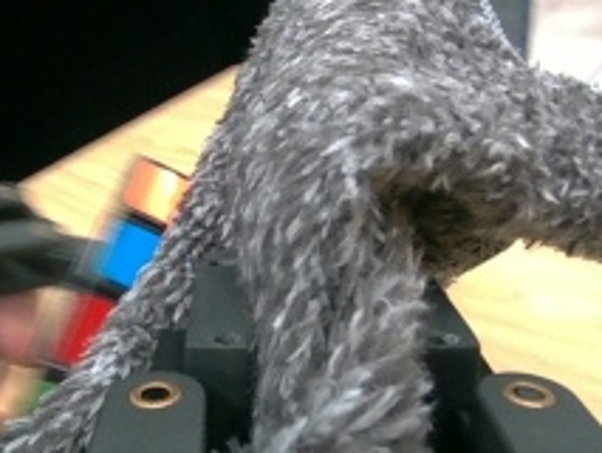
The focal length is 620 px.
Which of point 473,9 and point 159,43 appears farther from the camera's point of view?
point 159,43

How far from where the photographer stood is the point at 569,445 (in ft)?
0.207

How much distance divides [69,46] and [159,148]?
675 millimetres

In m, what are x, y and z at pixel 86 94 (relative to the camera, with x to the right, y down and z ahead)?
(-0.409, -0.249, 1.152)

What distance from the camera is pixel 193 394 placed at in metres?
0.068

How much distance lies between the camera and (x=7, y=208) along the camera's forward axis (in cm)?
17.7

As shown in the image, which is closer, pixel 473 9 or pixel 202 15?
pixel 473 9

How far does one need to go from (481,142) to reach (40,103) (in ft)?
3.702

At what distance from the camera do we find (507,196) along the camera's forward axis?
0.081 m

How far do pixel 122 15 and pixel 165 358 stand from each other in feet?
4.036

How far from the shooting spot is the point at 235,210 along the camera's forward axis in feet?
0.291

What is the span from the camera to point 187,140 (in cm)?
55.5

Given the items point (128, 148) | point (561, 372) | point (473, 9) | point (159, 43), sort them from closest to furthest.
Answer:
point (473, 9) < point (561, 372) < point (128, 148) < point (159, 43)

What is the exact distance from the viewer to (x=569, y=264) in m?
0.337

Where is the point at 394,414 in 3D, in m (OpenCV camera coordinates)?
(0.010, 0.021, 0.067)

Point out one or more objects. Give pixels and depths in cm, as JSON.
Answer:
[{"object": "cloth", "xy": [391, 205], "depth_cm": 7.8}]

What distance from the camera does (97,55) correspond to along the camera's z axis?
1155mm
